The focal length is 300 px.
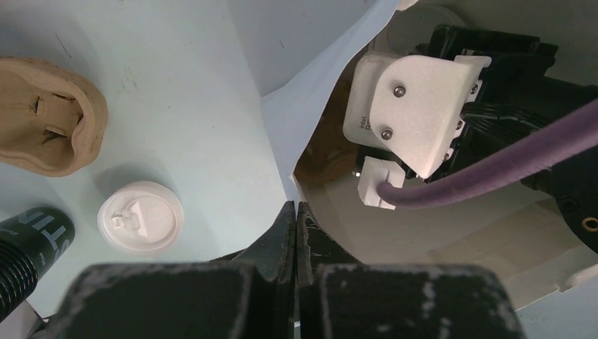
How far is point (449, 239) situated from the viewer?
0.606 ft

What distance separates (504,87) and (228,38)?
280mm

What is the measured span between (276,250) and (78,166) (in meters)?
0.316

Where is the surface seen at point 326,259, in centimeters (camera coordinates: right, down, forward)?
(0.7, 2.3, 7.9)

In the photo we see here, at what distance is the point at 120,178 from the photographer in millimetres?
386

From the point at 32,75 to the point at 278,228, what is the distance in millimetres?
311

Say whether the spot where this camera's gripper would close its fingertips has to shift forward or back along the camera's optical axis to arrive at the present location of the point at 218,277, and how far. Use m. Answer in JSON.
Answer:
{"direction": "back", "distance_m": 0.117}

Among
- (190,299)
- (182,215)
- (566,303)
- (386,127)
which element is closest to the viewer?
(190,299)

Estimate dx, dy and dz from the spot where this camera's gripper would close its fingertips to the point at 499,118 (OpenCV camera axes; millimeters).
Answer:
(107, -45, 9)

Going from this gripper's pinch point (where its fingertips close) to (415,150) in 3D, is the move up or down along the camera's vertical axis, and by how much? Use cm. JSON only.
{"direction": "up", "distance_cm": 2.7}

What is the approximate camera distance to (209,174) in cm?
39.3

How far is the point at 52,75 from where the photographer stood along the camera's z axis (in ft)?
0.905

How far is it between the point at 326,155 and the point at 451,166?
6.54 inches

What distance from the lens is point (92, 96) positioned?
29.4 centimetres

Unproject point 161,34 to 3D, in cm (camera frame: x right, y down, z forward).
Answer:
(-15.5, -15.1, 33.4)

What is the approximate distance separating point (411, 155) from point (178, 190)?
336 millimetres

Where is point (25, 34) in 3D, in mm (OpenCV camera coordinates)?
(-297, -146, 325)

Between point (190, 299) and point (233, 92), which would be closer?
point (190, 299)

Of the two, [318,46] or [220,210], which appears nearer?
[318,46]

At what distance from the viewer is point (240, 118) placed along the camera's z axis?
1.217 feet

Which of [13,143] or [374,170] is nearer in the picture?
[374,170]

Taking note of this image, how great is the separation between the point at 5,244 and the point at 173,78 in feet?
0.786

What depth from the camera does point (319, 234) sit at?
3.91 inches

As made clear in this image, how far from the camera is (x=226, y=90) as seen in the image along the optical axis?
35.9 cm

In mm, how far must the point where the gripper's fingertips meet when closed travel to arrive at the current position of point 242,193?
267

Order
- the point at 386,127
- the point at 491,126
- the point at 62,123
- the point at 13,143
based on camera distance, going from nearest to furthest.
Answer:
the point at 386,127 < the point at 491,126 < the point at 13,143 < the point at 62,123

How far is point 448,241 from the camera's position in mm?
184
